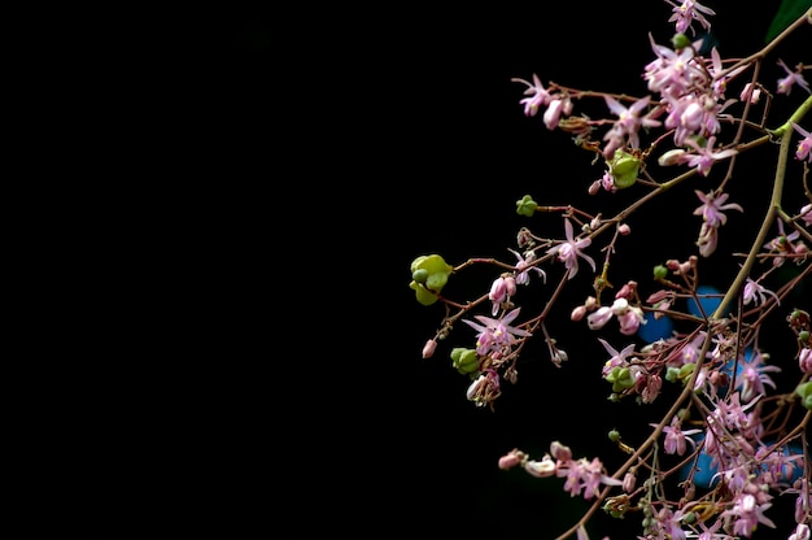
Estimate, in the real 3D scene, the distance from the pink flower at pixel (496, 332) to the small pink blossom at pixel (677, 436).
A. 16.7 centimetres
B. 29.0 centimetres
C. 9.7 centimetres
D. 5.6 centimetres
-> D
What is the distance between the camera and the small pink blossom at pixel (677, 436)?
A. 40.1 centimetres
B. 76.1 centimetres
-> A
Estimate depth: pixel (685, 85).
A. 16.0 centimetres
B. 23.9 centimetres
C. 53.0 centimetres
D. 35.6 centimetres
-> D
